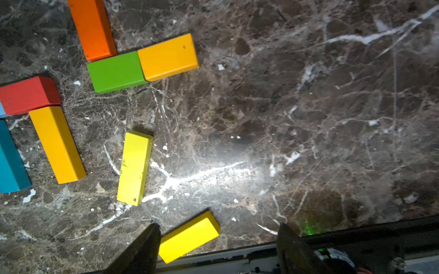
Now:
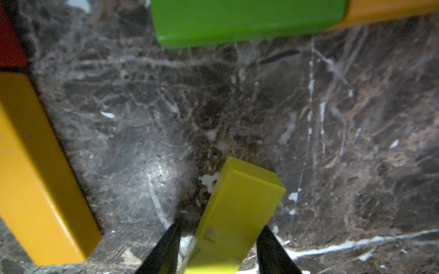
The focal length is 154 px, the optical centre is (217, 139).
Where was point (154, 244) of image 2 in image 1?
[109, 178]
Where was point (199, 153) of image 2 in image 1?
[121, 130]
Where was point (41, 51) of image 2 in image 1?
[65, 98]
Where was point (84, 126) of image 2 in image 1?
[79, 123]
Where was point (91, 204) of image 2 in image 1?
[82, 158]
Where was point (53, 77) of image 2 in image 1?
[69, 106]
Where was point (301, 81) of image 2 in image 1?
[151, 98]
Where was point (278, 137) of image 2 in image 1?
[150, 120]
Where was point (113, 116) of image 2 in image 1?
[88, 118]
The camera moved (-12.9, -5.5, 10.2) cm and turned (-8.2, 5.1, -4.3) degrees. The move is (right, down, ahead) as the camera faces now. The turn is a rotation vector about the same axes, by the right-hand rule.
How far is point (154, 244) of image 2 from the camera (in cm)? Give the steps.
Same point in image 1: (109, 178)
Lens distortion: small, but non-square pixels can throw off triangulation
Estimated depth: about 10.0 cm
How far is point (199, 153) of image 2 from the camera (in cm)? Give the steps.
Same point in image 1: (121, 130)
Lens distortion: small
Corrected for the turn = (121, 130) rotated by (8.2, -5.1, 4.3) degrees = (100, 98)
Disparity in x = 100 - 199 = -99 px
Pixels from centre = 100 - 217 = -117 px
Depth = (focal length * move right - pixels from centre * move ahead) / disparity = (154 * (-12.9) - (-117) * 10.2) / (-99) = (-1986.6 - (-1193.4)) / (-99) = -793.2 / (-99) = 8.0 cm
